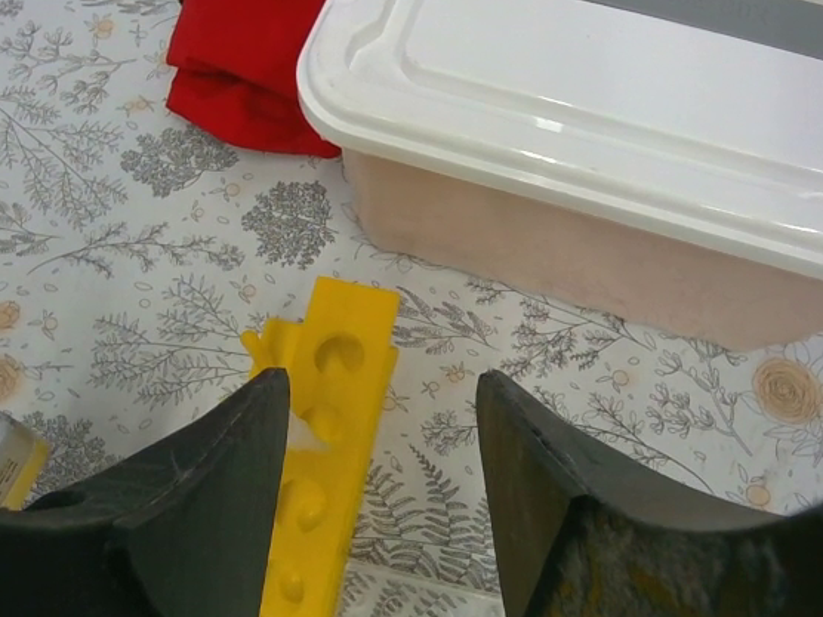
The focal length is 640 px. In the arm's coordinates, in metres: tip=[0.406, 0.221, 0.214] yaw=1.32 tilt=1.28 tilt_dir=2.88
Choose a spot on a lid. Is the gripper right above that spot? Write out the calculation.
Lid: pixel (737, 96)
Where the gripper would land: (382, 498)
Gap right in the picture ~ 0.142 m
Gap up in the picture ~ 0.133 m
Picture right, in the arm's axes = (cos(yaw), sin(yaw)) = (cos(1.32), sin(1.32)) = (0.248, 0.969)
Picture up, in the arm's axes = (-sin(yaw), cos(yaw)) = (-0.969, 0.248)
Move = gap right * picture right + gap up * picture up = 0.142 * (0.248, 0.969) + 0.133 * (-0.969, 0.248) = (-0.094, 0.171) m
Target = tip + move = (0.406, 0.221) + (-0.094, 0.171) = (0.312, 0.392) m
Length of the move = sqrt((-0.094)**2 + 0.171**2) = 0.195 m
Lined up (within 0.02 m)? 0.195 >= 0.02, so no
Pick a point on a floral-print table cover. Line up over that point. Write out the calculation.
Floral-print table cover: pixel (27, 252)
Where the gripper would land: (382, 498)
Gap right in the picture ~ -0.218 m
Gap up in the picture ~ 0.145 m
Picture right, in the arm's axes = (cos(yaw), sin(yaw)) = (cos(1.32), sin(1.32)) = (0.248, 0.969)
Picture up, in the arm's axes = (-sin(yaw), cos(yaw)) = (-0.969, 0.248)
Move = gap right * picture right + gap up * picture up = -0.218 * (0.248, 0.969) + 0.145 * (-0.969, 0.248) = (-0.195, -0.175) m
Target = tip + move = (0.406, 0.221) + (-0.195, -0.175) = (0.211, 0.046) m
Length of the move = sqrt((-0.195)**2 + (-0.175)**2) = 0.262 m
Lined up before moving (within 0.02 m)? 0.262 >= 0.02, so no
